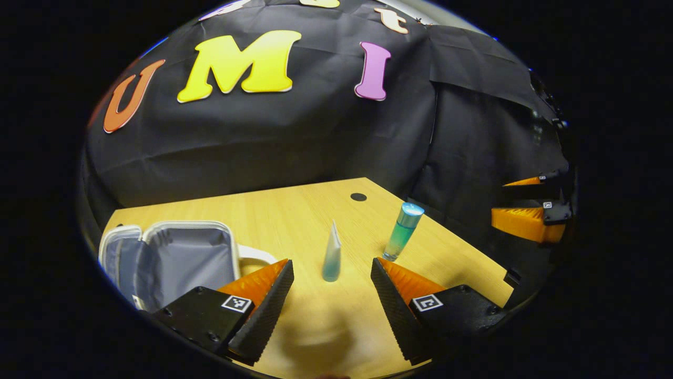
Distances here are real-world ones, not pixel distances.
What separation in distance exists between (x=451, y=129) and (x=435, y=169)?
0.252 meters

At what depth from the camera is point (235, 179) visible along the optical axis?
1.417 feet

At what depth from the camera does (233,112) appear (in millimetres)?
335

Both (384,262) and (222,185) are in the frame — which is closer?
(384,262)

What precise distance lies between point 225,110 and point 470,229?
1075 mm

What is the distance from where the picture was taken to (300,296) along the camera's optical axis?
211 mm

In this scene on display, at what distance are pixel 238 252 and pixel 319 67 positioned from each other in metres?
0.578

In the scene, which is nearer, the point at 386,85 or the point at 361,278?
the point at 361,278

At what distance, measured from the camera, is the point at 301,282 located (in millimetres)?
237

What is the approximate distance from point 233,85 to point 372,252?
1.938 feet

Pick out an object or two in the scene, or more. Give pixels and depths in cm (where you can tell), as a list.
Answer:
- wooden table (294, 210): 43.0 cm
- suitcase (173, 260)
- tube (332, 258)
- bottle (403, 231): 25.1 cm

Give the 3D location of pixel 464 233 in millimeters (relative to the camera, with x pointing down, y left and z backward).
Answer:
(233, -631, -612)

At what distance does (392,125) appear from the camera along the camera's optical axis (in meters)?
0.599

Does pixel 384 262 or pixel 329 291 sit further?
pixel 329 291

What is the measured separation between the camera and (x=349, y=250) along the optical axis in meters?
0.322

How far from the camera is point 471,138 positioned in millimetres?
519

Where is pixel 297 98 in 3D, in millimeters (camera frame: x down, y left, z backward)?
(-304, 108, -401)

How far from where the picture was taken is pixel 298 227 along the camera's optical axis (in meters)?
0.374
